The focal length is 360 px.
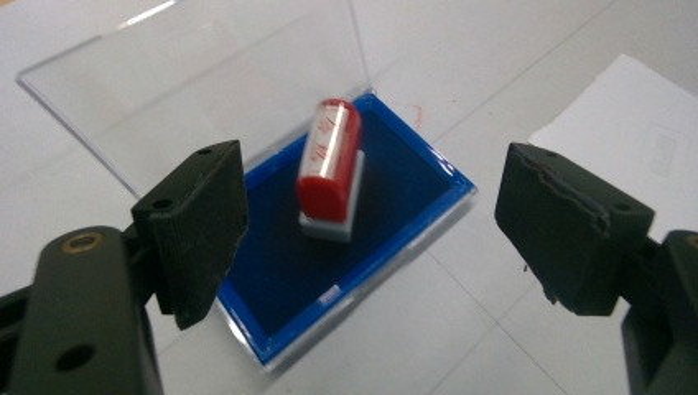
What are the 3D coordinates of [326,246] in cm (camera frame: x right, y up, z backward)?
(-1.1, -2.3, -17.3)

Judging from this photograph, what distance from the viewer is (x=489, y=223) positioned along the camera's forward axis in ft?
0.635

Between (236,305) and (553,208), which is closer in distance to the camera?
(553,208)

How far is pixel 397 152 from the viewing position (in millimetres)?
196

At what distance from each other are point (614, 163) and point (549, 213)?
16.4cm

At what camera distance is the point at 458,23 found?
259 millimetres

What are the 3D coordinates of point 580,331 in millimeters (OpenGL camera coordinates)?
(111, -64, -170)

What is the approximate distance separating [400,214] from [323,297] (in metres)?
0.055

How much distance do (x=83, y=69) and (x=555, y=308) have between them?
312 mm

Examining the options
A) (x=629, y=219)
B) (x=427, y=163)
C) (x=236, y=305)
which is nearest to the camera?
(x=629, y=219)

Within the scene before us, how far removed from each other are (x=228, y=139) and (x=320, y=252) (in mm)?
97

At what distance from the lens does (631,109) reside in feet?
0.737

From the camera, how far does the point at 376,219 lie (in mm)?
179

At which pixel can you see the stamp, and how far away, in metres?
(330, 160), 0.135 metres

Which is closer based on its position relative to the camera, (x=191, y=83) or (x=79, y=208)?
(x=79, y=208)

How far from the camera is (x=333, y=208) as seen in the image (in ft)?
0.483

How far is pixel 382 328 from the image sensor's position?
0.171 metres

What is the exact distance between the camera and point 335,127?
14.1 centimetres

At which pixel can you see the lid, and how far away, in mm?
[204, 91], 233 mm
